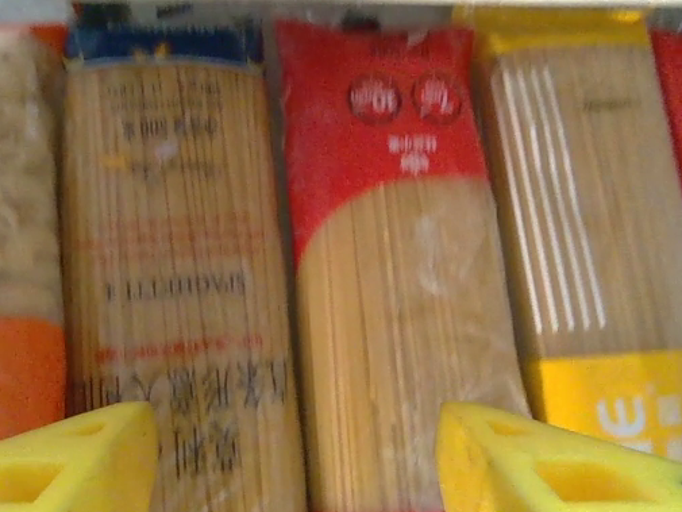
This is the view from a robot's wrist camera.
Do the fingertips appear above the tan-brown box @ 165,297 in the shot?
no
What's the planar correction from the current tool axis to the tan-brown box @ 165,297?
left by 42 millimeters / down by 24 millimeters
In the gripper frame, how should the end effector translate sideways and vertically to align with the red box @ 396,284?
right by 36 millimeters / down by 27 millimeters
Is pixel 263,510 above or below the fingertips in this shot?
below
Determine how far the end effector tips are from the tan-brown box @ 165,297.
93 millimeters
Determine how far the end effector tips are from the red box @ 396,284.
102 millimeters
